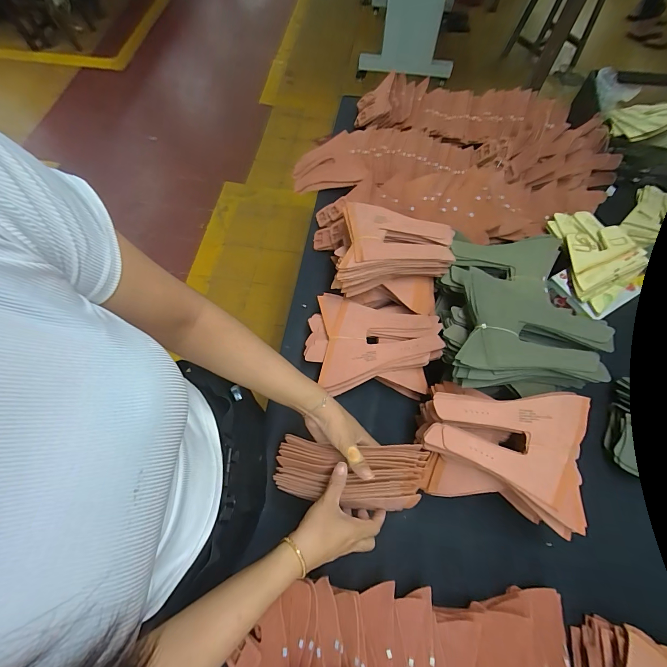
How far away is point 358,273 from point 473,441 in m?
0.305

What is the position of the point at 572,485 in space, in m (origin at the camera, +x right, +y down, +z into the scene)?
(0.303, 0.193, 0.421)

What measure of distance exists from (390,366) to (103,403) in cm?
43.7

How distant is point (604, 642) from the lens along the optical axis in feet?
1.415

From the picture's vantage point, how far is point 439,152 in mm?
824

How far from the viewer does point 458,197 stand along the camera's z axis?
2.143ft

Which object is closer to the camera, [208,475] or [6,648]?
[6,648]

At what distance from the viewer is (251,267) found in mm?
1635

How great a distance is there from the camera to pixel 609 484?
53.2cm

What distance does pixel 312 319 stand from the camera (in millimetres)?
622

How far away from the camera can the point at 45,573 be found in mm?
161

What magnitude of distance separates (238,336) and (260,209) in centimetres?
153.6

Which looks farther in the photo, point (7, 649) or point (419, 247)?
point (419, 247)

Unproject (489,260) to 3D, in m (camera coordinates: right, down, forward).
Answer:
(0.279, -0.131, 0.594)

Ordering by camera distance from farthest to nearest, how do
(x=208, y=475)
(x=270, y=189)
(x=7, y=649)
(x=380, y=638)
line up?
(x=270, y=189) > (x=380, y=638) > (x=208, y=475) > (x=7, y=649)

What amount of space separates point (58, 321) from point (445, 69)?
256.2cm

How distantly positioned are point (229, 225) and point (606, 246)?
1.550 meters

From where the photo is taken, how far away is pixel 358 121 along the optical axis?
2.845ft

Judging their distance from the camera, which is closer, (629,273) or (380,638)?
(380,638)

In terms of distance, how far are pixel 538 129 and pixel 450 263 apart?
0.430m

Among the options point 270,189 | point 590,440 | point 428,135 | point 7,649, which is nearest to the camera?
point 7,649

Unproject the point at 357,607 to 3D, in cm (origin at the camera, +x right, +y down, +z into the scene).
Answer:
(3.1, 35.4, 42.8)

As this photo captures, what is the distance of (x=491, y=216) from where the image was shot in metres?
0.653
